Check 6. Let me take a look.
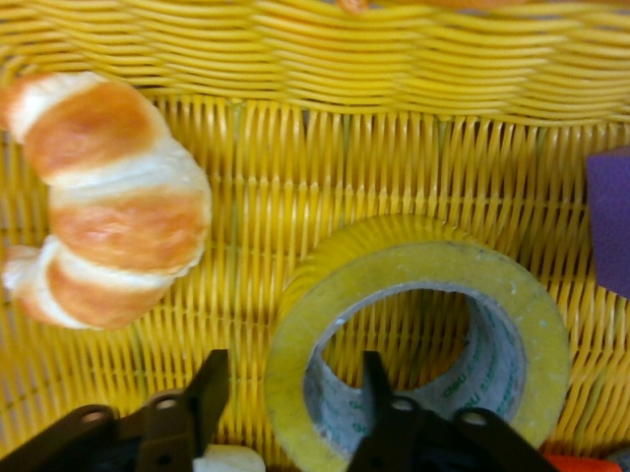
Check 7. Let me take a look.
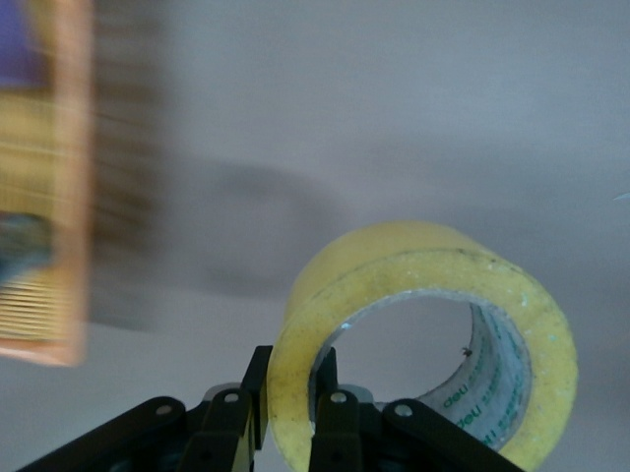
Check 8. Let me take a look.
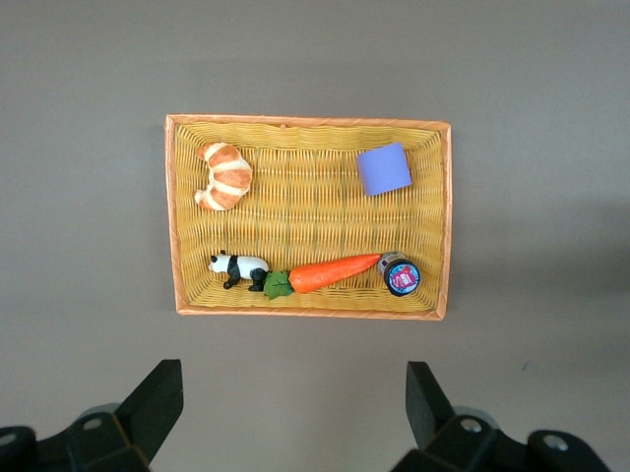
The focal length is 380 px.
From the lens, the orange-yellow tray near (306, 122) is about 523 millimeters away.
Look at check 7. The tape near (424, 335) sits 365 millimeters from the camera.
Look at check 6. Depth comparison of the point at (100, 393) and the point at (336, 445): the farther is the point at (100, 393).
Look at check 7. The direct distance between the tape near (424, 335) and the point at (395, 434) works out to 274 millimeters.
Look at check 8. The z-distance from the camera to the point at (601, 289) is 618 millimeters.
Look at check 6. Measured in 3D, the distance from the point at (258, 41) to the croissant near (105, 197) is 71 millimeters.
